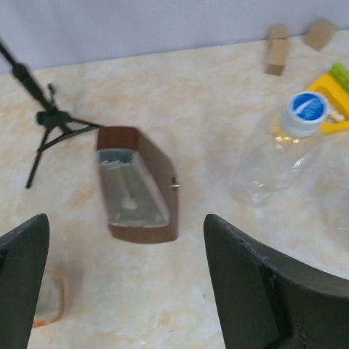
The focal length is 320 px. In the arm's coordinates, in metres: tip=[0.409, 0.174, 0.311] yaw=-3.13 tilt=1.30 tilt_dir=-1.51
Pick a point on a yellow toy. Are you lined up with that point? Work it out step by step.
Yellow toy: at (346, 105)
Going straight down, the gripper lands at: (170, 282)
Offset right in the image ≈ 0.264 m
Offset up in the image ≈ 0.232 m
Image right, in the arm's axes = (cos(yaw), sin(yaw)) = (cos(-3.13), sin(-3.13)) = (-1.000, -0.012)
Image up, in the arm's axes = (-sin(yaw), cos(yaw)) = (0.012, -1.000)
Move = offset right · image right + offset up · image up = 0.264 · (-1.000, -0.012) + 0.232 · (0.012, -1.000) = (-0.261, -0.235) m
New position = tip + move = (0.409, 0.174) + (-0.261, -0.235) = (0.148, -0.061) m
Length of the move = √((-0.261)² + (-0.235)²) = 0.351 m
Lined up (within 0.02 m)? 0.351 ≥ 0.02, so no
